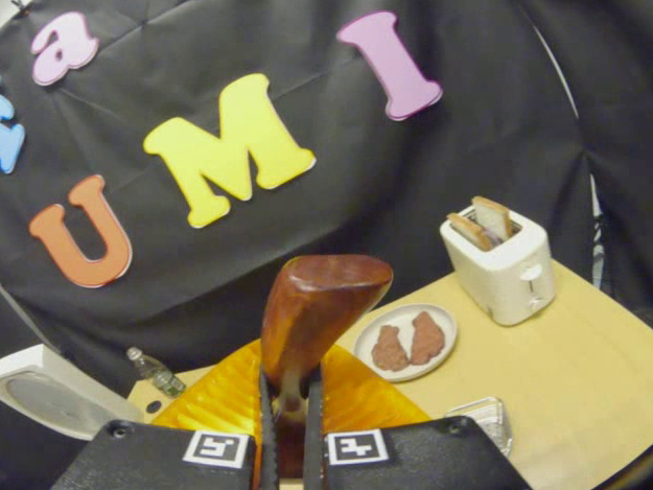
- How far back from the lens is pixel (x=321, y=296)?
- Estimated at 79mm.
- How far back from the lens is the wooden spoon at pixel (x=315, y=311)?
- Estimated at 82mm.
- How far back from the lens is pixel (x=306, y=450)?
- Estimated at 70mm.
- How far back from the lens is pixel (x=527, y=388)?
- Estimated at 392mm.
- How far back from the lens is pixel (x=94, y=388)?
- Estimated at 327mm.
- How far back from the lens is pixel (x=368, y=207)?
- Estimated at 811mm.
